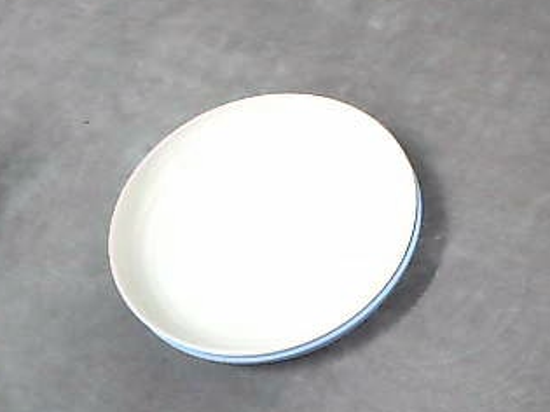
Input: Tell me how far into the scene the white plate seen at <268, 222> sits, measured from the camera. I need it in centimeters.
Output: Roughly 53 cm.
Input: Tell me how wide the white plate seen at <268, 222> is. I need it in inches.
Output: Somewhere near 8 in.
